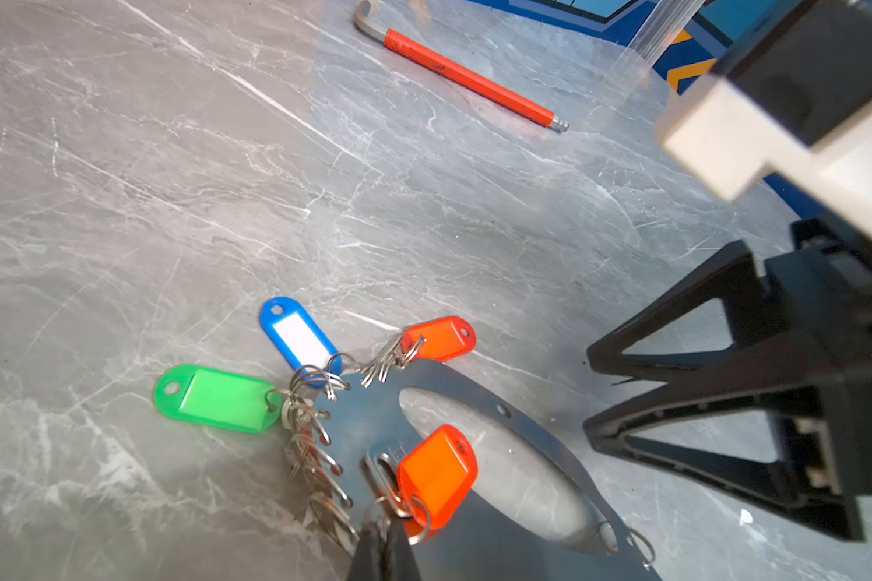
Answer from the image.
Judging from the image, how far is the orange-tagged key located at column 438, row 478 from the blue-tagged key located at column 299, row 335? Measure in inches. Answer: 3.4 inches
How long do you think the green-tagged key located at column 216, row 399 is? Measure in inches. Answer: 1.9 inches
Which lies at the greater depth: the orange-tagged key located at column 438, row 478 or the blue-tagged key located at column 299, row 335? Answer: the blue-tagged key
